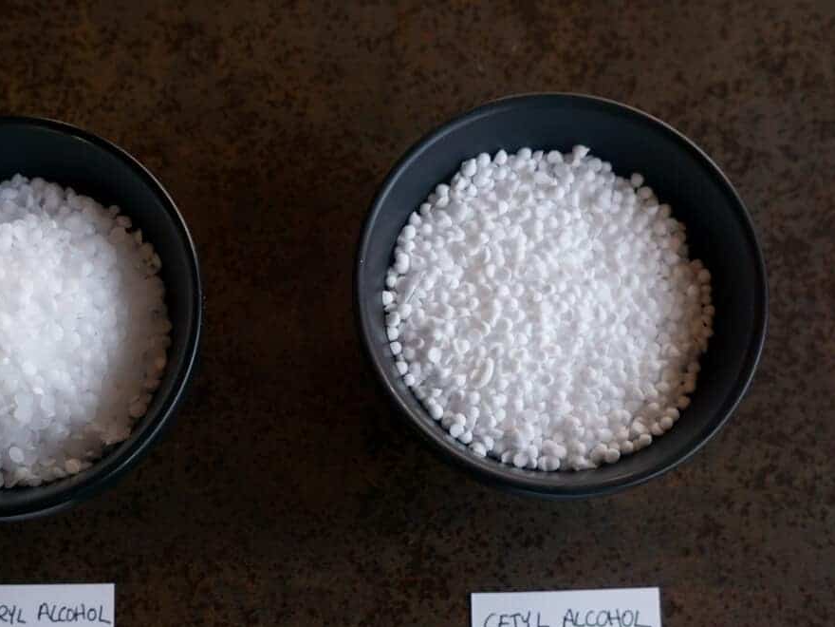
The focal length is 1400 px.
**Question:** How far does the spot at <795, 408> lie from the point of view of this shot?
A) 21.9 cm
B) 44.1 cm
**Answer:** B)

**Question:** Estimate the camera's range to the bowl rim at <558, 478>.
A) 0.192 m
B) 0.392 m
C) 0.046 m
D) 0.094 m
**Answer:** B)

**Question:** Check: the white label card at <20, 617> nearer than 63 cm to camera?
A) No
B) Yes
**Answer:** B)

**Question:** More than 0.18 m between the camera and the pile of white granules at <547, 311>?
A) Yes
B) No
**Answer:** A)

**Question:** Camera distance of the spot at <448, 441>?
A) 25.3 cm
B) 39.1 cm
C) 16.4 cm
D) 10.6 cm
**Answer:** B)

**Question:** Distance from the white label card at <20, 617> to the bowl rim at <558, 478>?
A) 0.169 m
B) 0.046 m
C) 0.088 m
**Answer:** A)

